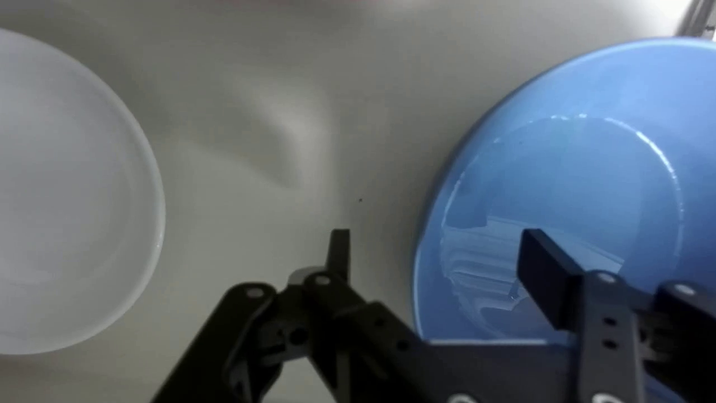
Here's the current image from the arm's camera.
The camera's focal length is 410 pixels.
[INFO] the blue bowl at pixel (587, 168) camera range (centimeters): 20.1
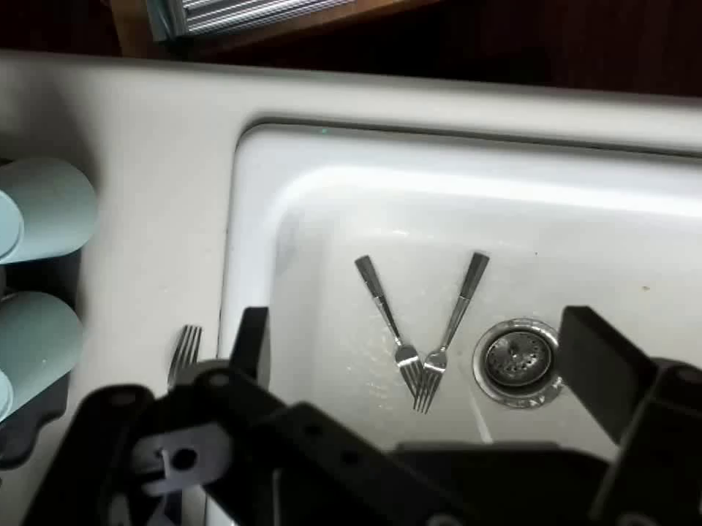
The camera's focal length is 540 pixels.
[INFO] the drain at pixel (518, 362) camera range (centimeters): 66.1
